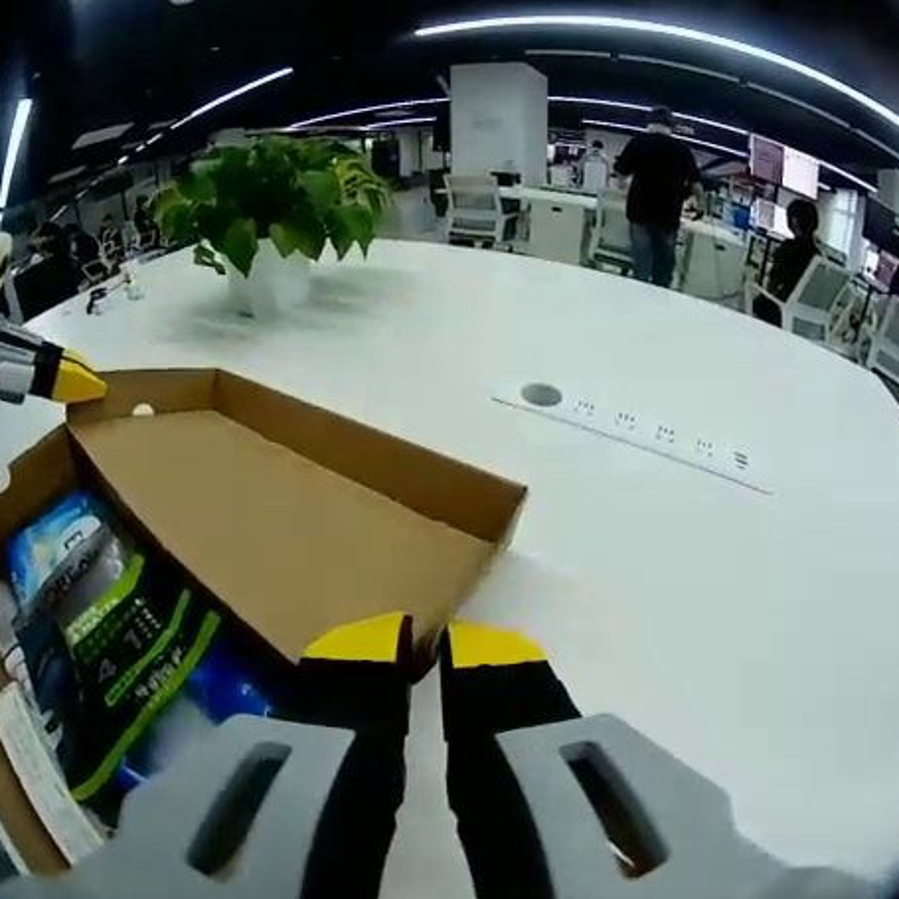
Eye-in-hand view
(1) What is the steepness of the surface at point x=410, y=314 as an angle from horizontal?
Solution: Around 0 degrees
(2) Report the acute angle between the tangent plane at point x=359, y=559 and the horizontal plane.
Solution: Around 29 degrees
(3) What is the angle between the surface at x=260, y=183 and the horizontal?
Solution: Around 86 degrees
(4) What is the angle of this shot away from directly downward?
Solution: Around 51 degrees
